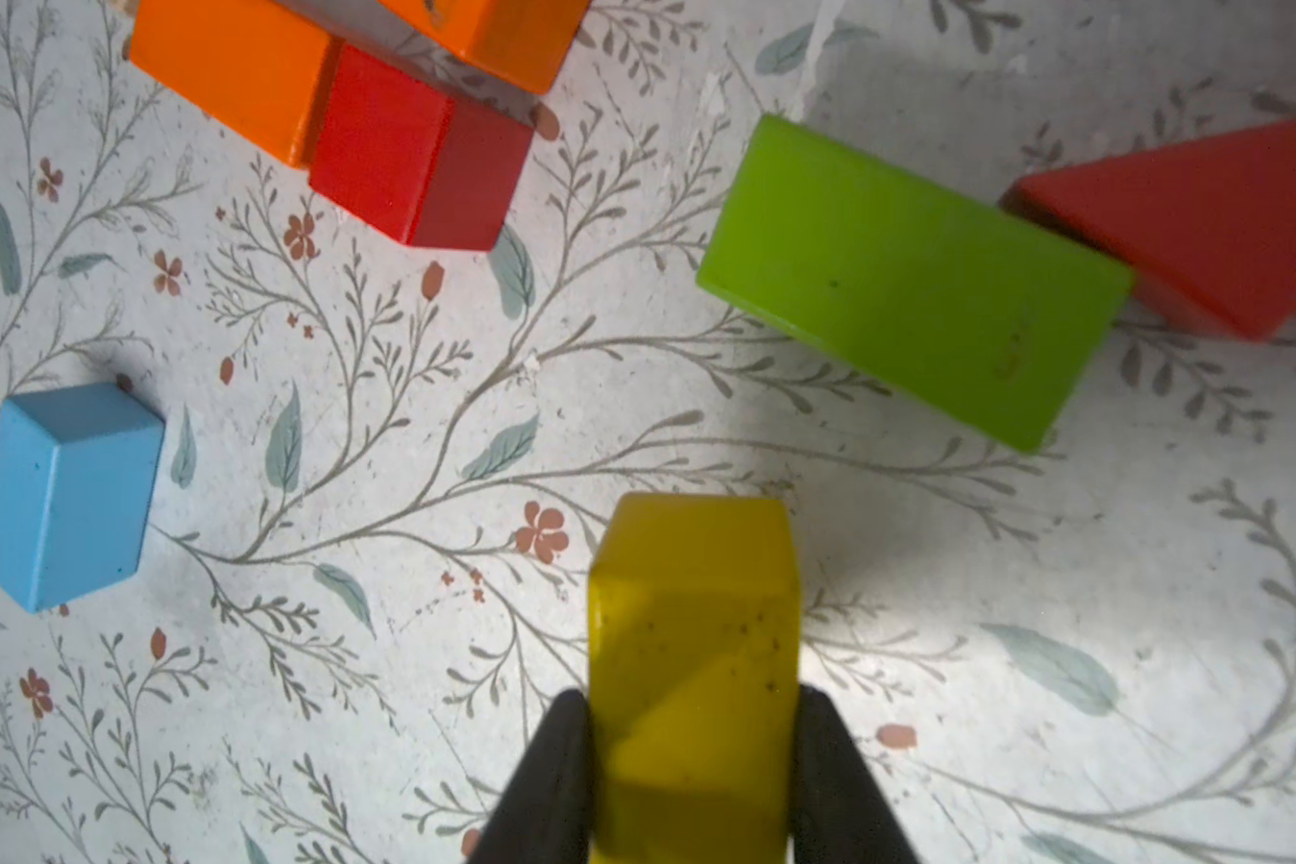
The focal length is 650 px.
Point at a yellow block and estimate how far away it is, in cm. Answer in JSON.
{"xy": [696, 587], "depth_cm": 8.0}
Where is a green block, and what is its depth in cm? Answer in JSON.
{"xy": [958, 303], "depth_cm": 9.9}
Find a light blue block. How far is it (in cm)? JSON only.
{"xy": [81, 438], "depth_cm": 18.9}
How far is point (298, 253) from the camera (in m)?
0.18
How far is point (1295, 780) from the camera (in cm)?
11.5
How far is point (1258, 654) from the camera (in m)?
0.12
